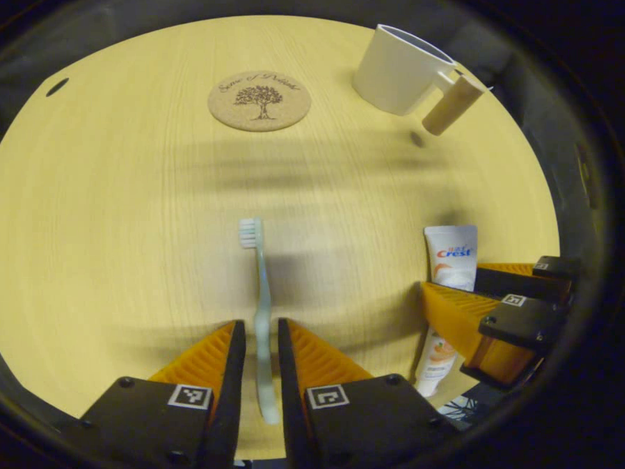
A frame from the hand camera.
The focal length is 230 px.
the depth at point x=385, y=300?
16.0 centimeters, roughly.
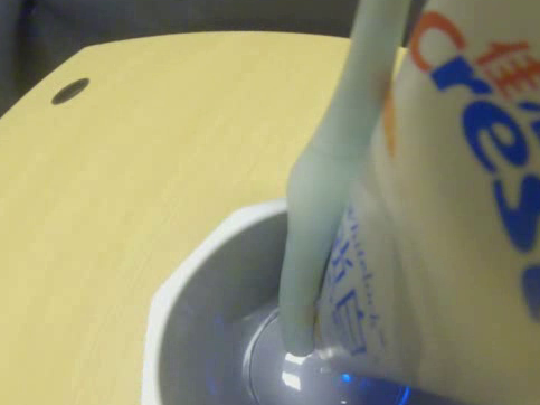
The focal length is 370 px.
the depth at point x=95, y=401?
16.3 centimeters, roughly.
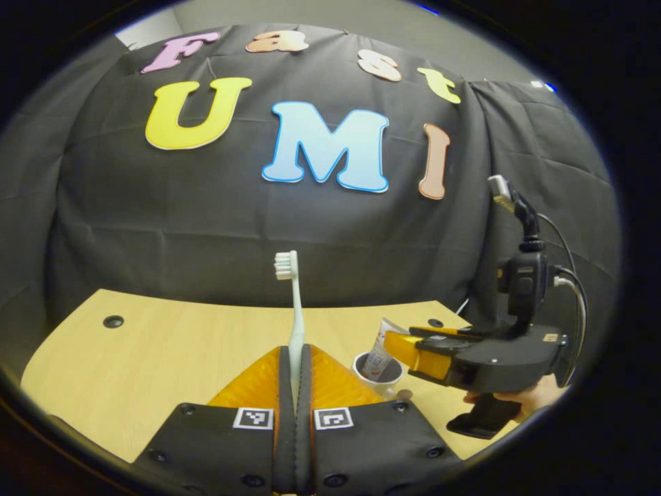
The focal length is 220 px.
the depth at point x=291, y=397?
7.8 centimeters, roughly.
